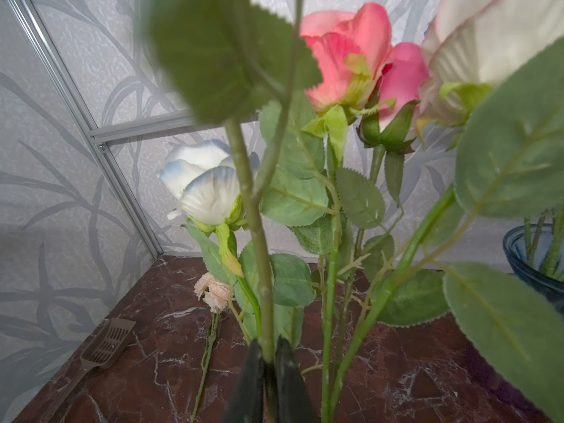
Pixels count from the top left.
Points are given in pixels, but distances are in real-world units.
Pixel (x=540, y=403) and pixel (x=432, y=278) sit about 5.1 centimeters from each other.
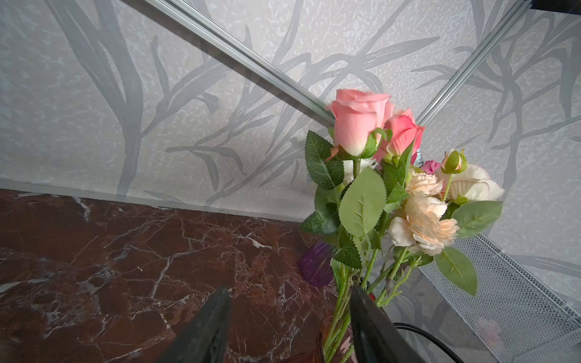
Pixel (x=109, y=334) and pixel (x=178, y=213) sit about 25.8 centimeters from each other.
